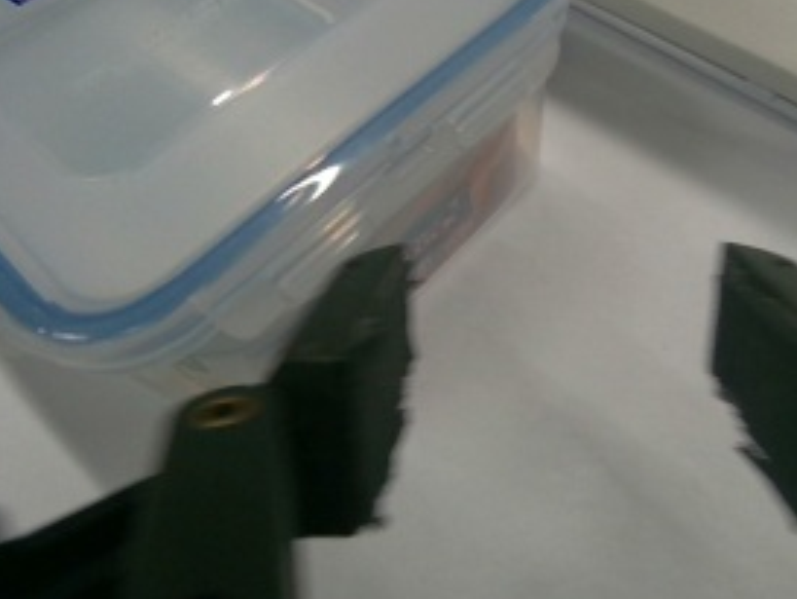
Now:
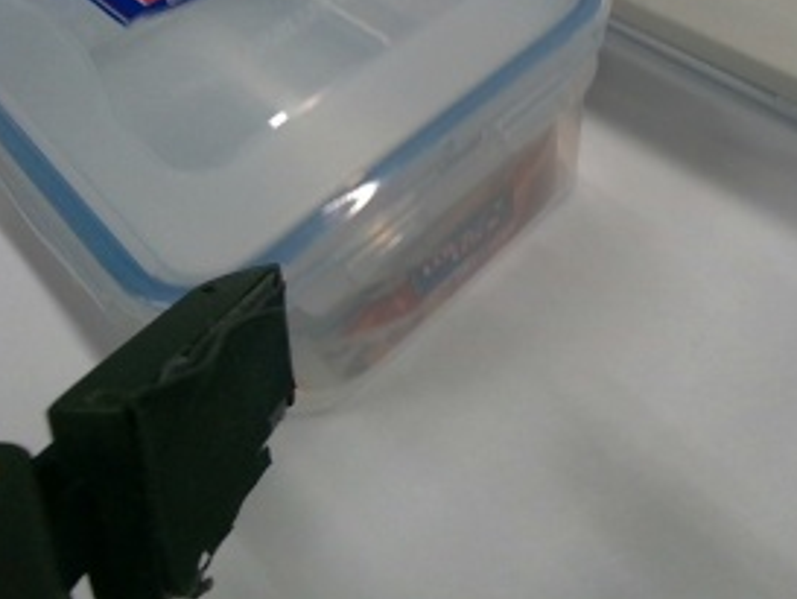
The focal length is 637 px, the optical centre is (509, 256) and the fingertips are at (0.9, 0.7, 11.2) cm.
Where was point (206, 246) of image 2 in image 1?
[116, 266]
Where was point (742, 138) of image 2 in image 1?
[712, 125]
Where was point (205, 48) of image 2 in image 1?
[123, 27]
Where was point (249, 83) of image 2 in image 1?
[170, 68]
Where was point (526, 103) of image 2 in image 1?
[482, 93]
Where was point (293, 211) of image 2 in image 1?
[218, 222]
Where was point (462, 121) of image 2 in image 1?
[411, 114]
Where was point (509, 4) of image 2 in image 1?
out of view
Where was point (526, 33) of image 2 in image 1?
[485, 15]
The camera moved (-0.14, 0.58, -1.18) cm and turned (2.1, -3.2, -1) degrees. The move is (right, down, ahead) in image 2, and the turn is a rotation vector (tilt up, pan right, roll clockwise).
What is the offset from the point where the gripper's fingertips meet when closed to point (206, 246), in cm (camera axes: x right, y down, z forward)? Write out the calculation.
Same point in image 1: (116, 266)
Lens distortion: small
Without the rotation = (116, 266) rotated by (-2.1, 3.2, 1) degrees = (163, 282)
Shift in x = 163 − 206 = -43 px
Pixels from centre = 163 − 509 = -346 px
Depth = (focal length × move right − pixels from centre × move ahead) / shift = (637 × (-0.14) − (-346) × (-1.18)) / (-43) = (-89.18 − 408.28) / (-43) = -497.46 / (-43) = 11.6 cm
Right of the camera = (x − centre x) × depth / focal length = (206 − 509) × 11.6 / 637 = -5.5 cm
Down from the camera = (y − centre y) × depth / focal length = (246 − 256) × 11.6 / 637 = -0.2 cm
Offset = (right, down, depth) − fingertips = (-5.5, -0.2, 11.6) − (0.9, 0.7, 11.2) = (-6.4, -0.9, 0.4) cm
Between the fingers? no
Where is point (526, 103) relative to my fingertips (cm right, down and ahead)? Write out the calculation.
Same point in image 1: (482, 93)
Lens distortion: small
Without the rotation = (482, 93) rotated by (-2.1, 3.2, 1) degrees = (520, 118)
Shift in y = 118 − 103 = 15 px
Pixels from centre = 118 − 256 = -138 px
Depth = (focal length × move down − pixels from centre × move ahead) / shift = (637 × 0.58 − (-138) × (-1.18)) / 15 = (369.46 − 162.84) / 15 = 206.62 / 15 = 13.8 cm
Right of the camera = (x − centre x) × depth / focal length = (526 − 509) × 13.8 / 637 = 0.4 cm
Down from the camera = (y − centre y) × depth / focal length = (103 − 256) × 13.8 / 637 = -3.3 cm
Offset = (right, down, depth) − fingertips = (0.4, -3.3, 13.8) − (0.9, 0.7, 11.2) = (-0.5, -4.0, 2.6) cm
Between the fingers? no
